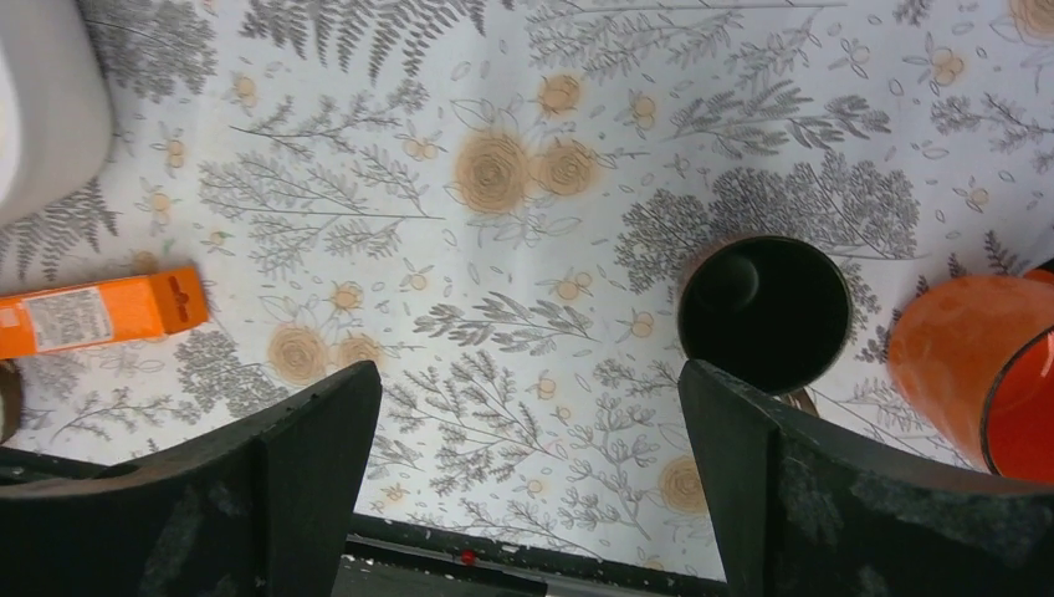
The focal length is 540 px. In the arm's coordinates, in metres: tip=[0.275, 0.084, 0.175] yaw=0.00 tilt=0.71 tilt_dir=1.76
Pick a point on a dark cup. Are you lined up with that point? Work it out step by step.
Dark cup: pixel (765, 312)
Spot straight below the gripper: (577, 285)
Offset right in the image ≈ 0.099 m
Offset up in the image ≈ -0.011 m
Image right, in the arm's axes = (cos(yaw), sin(yaw)) = (cos(0.00), sin(0.00)) = (1.000, 0.000)
Image up, in the arm's axes = (-sin(yaw), cos(yaw)) = (0.000, 1.000)
Move = offset right × image right + offset up × image up = 0.099 × (1.000, 0.000) + (-0.011) × (0.000, 1.000) = (0.099, -0.011) m
Target = tip + move = (0.275, 0.084) + (0.099, -0.011) = (0.374, 0.073) m
Length of the move = √(0.099² + (-0.011)²) = 0.100 m
Lined up (within 0.02 m)? 0.100 ≥ 0.02, so no
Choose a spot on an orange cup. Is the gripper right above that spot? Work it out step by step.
Orange cup: pixel (982, 361)
Spot straight below the gripper: (577, 285)
Offset right in the image ≈ 0.171 m
Offset up in the image ≈ -0.018 m
Image right, in the arm's axes = (cos(yaw), sin(yaw)) = (cos(0.00), sin(0.00)) = (1.000, 0.000)
Image up, in the arm's axes = (-sin(yaw), cos(yaw)) = (0.000, 1.000)
Move = offset right × image right + offset up × image up = 0.171 × (1.000, 0.000) + (-0.018) × (0.000, 1.000) = (0.171, -0.018) m
Target = tip + move = (0.275, 0.084) + (0.171, -0.018) = (0.446, 0.066) m
Length of the move = √(0.171² + (-0.018)²) = 0.172 m
Lined up (within 0.02 m)? 0.172 ≥ 0.02, so no
